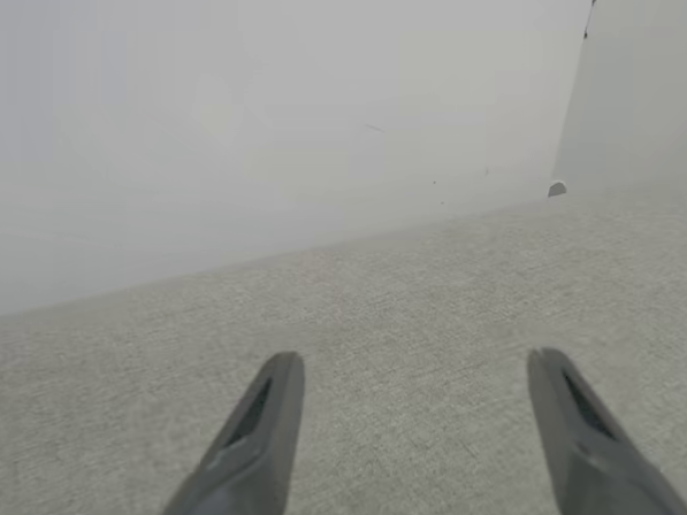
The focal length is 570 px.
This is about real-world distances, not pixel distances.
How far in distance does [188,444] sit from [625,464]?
14.8cm

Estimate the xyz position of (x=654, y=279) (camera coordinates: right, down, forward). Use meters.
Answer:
(0.163, 0.012, 0.281)

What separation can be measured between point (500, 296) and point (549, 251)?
6.6 centimetres

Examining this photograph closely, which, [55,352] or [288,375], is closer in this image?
[288,375]

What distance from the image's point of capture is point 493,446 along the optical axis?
18.1 cm

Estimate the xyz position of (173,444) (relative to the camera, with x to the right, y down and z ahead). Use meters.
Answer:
(-0.054, 0.060, 0.187)

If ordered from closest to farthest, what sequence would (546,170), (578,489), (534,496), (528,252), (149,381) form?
(578,489), (534,496), (149,381), (528,252), (546,170)

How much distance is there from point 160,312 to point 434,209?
353 mm

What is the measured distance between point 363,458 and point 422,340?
0.067 metres

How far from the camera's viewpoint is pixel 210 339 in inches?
9.36

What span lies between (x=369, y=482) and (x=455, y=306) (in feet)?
0.350

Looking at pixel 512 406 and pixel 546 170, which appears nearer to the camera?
pixel 512 406

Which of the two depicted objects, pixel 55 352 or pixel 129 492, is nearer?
pixel 129 492

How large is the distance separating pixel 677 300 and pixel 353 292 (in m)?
0.159

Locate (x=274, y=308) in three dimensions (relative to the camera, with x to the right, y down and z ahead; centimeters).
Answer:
(-3.0, 2.3, 25.8)

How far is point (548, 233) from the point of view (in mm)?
333

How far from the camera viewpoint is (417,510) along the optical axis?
16.1 cm

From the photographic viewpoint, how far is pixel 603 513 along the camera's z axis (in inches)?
2.72

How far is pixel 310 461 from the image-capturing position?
0.179m

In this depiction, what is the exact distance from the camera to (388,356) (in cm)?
22.4

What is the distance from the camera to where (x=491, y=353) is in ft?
0.738

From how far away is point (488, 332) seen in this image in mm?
237

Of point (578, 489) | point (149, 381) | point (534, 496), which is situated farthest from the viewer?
point (149, 381)
